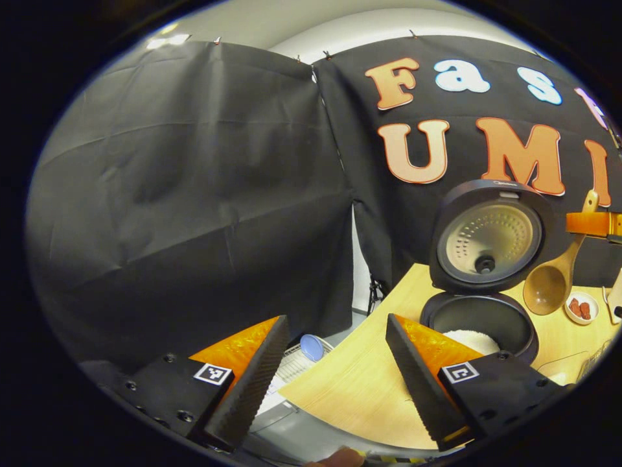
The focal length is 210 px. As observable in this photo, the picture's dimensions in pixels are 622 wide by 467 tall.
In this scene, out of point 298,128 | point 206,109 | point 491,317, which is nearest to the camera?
point 491,317

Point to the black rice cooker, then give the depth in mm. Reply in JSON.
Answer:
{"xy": [479, 318], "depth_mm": 303}

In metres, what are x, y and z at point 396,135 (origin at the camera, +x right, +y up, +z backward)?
(0.382, 0.520, -0.796)

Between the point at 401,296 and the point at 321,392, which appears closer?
the point at 321,392

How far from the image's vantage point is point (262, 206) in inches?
27.85

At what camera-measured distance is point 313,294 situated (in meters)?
1.03

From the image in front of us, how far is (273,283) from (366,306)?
946 mm

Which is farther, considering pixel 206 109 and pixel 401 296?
pixel 401 296

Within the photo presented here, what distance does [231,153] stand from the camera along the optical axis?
603mm

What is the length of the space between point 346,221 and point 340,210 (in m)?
0.10

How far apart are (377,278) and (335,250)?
1.395 ft

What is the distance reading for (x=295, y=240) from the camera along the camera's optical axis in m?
0.83

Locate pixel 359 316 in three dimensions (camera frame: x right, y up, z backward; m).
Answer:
(0.382, -0.768, -1.517)

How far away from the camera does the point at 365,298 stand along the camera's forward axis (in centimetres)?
141.9

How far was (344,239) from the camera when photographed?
3.743 ft

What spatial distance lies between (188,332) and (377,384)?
58.1cm

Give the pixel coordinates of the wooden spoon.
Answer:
[547, 283]

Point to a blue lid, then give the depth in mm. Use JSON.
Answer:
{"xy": [311, 346], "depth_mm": 1168}

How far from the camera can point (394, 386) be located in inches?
11.37

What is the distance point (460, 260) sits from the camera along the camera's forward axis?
0.32 metres
